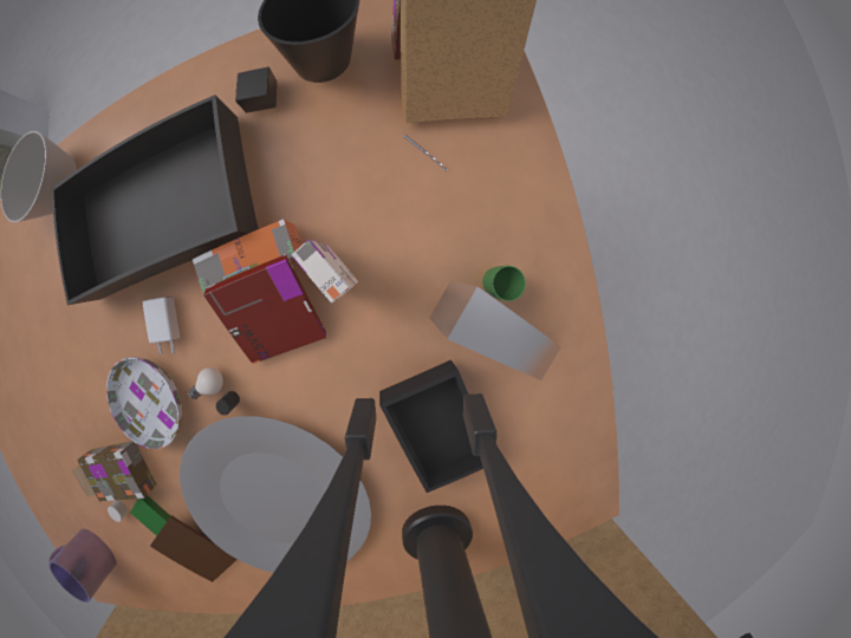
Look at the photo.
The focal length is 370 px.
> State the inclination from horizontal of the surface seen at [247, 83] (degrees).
0
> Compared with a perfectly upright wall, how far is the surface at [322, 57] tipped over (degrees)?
8
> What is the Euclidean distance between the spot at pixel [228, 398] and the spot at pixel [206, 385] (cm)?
2.8
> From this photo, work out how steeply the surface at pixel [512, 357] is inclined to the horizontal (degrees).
36
